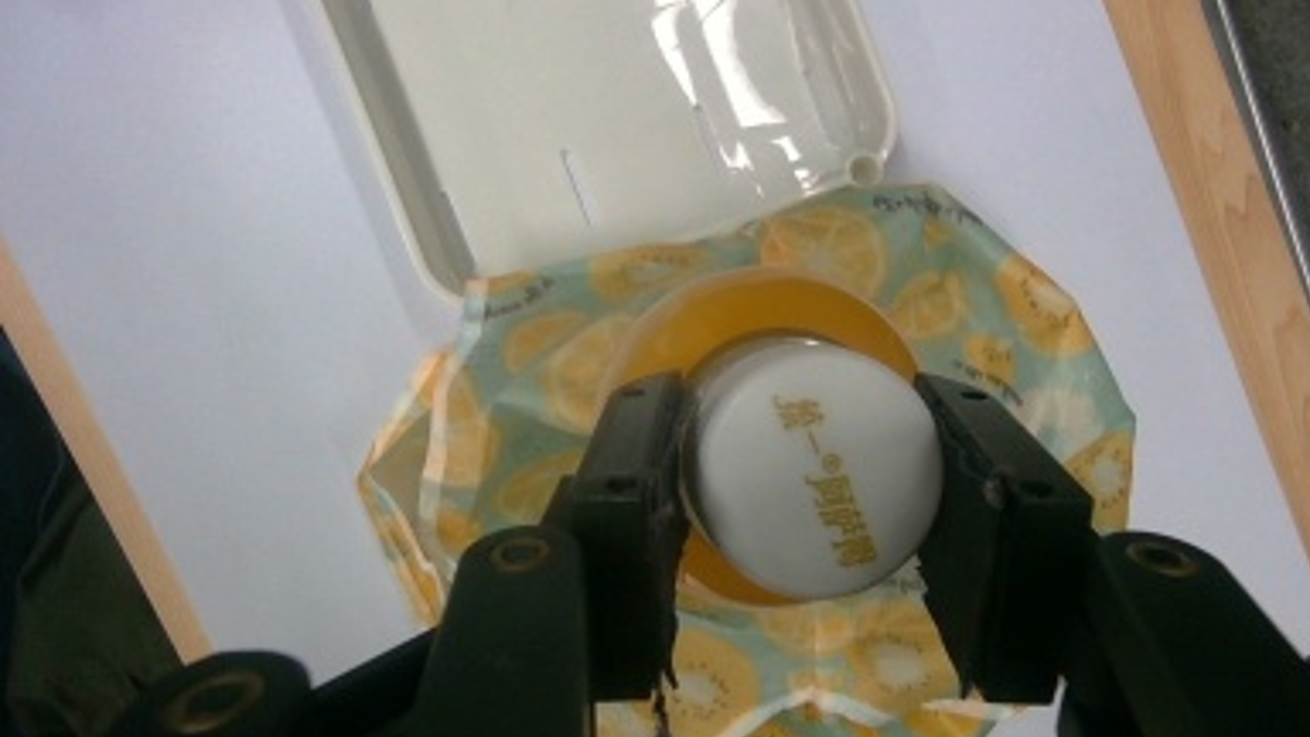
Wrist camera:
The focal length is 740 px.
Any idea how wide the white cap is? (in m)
0.031
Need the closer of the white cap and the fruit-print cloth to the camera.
white cap
